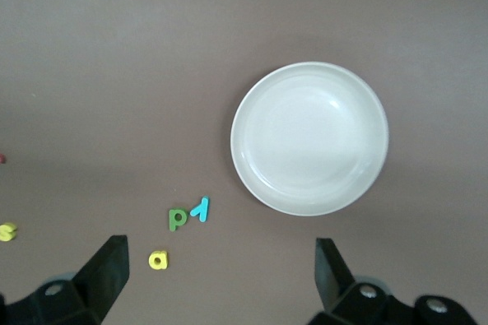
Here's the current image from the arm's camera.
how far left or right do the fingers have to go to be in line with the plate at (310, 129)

Should be 9.9 cm right.

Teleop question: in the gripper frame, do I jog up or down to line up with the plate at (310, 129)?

Move the gripper up.

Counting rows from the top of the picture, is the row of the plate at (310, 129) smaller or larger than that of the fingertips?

The row number is smaller for the plate at (310, 129).

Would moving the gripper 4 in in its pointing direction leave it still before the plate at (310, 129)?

yes

